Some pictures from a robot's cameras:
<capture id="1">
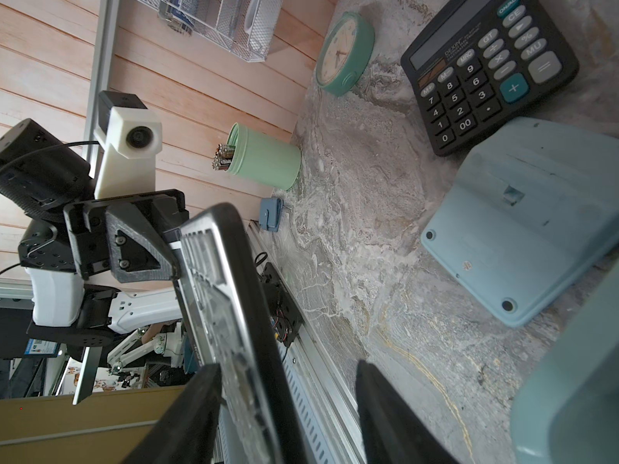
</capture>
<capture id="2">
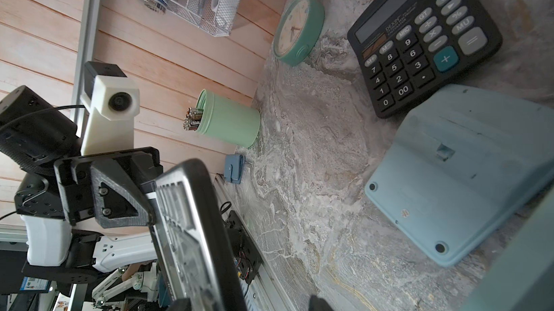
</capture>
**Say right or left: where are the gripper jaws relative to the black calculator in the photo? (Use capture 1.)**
Left

